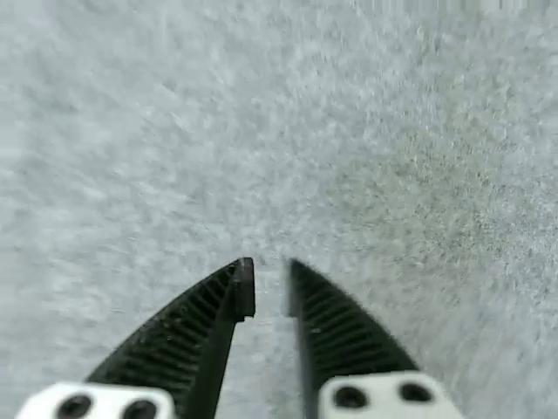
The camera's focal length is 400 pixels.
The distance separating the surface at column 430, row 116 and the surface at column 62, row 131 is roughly 200 millimetres.
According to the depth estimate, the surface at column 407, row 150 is 221 millimetres from the camera.
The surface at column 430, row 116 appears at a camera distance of 222 millimetres.
